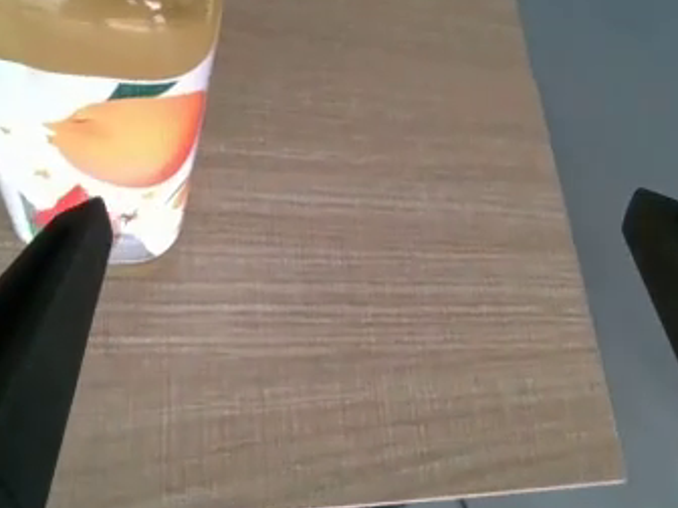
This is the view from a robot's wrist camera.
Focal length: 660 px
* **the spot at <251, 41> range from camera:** 11.8 inches
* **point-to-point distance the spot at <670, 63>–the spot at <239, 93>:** 63.2 inches
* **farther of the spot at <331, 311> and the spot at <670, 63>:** the spot at <670, 63>
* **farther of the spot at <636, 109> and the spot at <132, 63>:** the spot at <636, 109>
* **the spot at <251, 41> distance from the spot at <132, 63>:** 7.0 inches
